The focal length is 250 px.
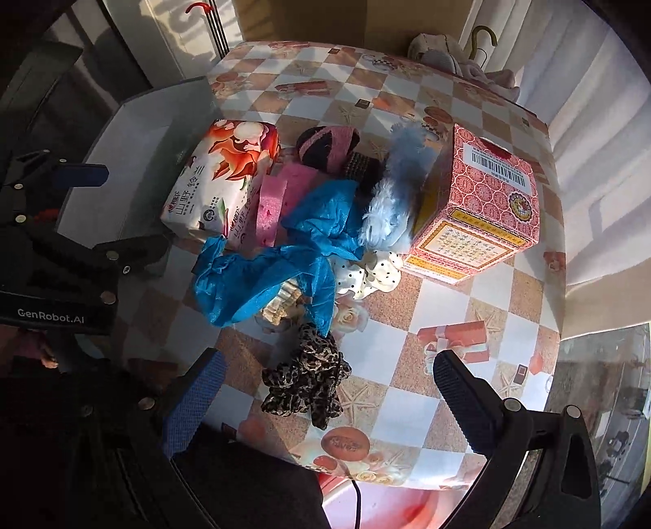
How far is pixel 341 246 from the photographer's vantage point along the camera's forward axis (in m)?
0.222

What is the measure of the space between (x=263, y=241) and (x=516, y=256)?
1.076 ft

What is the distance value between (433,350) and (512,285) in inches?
5.74

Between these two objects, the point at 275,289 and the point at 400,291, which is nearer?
the point at 275,289

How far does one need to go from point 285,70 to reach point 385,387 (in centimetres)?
55.1

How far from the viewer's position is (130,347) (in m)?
0.249

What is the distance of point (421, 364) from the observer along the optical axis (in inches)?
9.91

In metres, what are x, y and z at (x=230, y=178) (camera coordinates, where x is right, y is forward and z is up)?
(-0.101, 0.232, 0.103)

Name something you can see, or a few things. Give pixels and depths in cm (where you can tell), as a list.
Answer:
- leopard scrunchie (309,378): 22.8 cm
- white dotted scrunchie (374,272): 22.5 cm
- red-and-yellow carton (476,207): 13.2 cm
- red bucket (387,505)
- flowered tissue pack (219,179): 23.1 cm
- checked cloth (447,309): 26.5 cm

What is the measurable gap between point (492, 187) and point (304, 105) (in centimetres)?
33.1

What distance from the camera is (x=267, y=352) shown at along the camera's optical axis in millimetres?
256

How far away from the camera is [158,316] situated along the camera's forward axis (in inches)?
10.33

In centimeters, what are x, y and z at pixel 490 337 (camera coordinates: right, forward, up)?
(19.8, 25.5, -7.2)

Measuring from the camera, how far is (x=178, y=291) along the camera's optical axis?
0.273 metres

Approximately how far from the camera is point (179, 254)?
0.934 ft

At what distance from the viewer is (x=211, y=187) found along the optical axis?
0.229m

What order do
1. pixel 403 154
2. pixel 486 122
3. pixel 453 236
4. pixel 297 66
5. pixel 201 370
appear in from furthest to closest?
1. pixel 297 66
2. pixel 486 122
3. pixel 403 154
4. pixel 453 236
5. pixel 201 370

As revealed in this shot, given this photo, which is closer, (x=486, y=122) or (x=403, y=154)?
(x=403, y=154)
